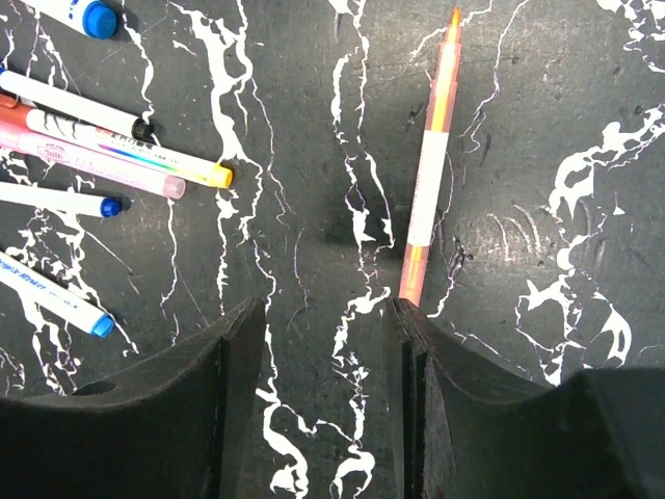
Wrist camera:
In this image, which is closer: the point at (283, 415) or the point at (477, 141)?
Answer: point at (477, 141)
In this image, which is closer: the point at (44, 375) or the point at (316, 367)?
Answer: point at (316, 367)
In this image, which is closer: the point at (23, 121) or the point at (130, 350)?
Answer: point at (23, 121)
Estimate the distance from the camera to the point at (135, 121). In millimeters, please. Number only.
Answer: 205
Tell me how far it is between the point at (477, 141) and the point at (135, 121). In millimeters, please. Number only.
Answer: 151
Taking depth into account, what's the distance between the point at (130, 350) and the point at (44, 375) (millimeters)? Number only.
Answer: 68
